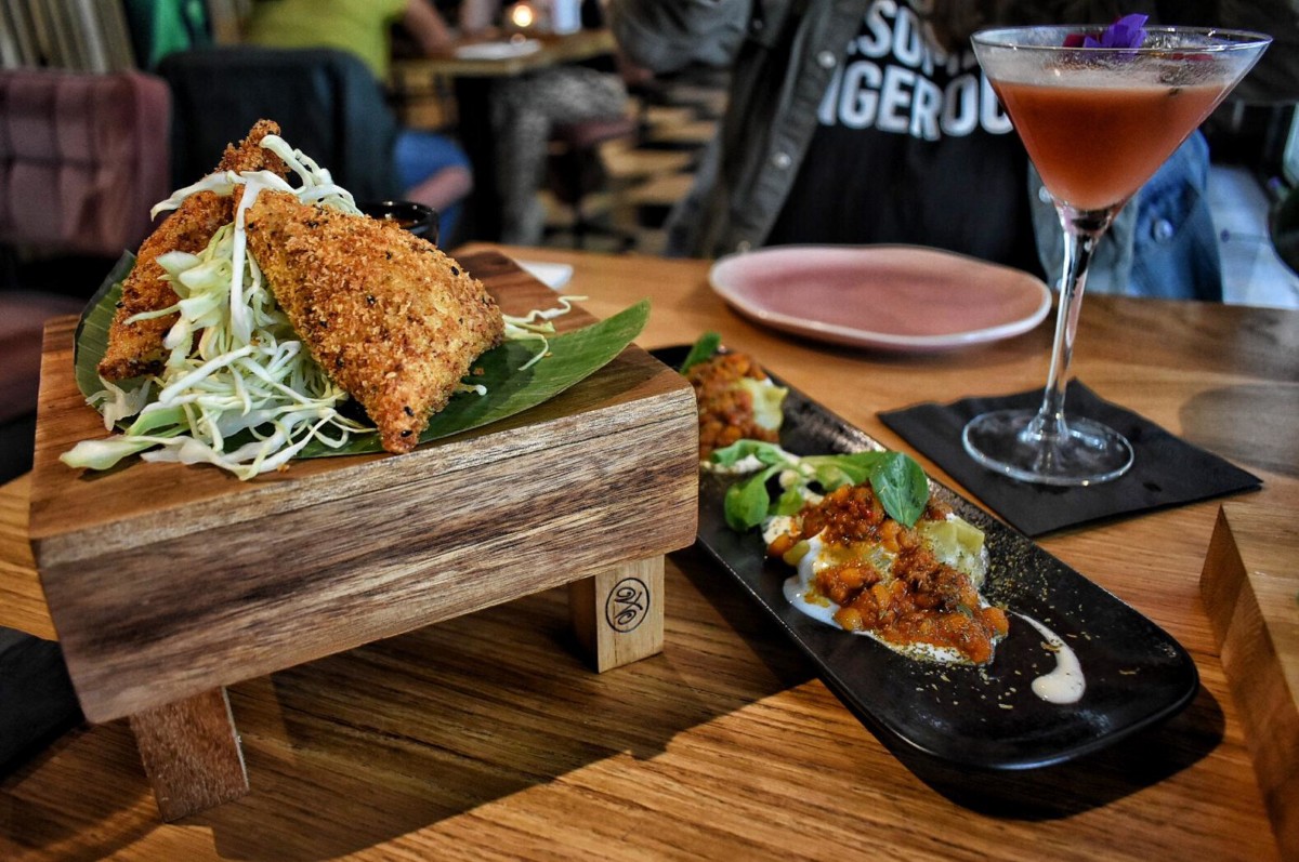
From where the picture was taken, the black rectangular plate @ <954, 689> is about 356 millimetres away.
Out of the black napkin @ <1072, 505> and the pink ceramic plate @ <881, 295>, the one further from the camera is the pink ceramic plate.
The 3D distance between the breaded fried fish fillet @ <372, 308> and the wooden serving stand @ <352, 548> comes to 69 millimetres.
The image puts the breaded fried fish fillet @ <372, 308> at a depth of 343 millimetres.
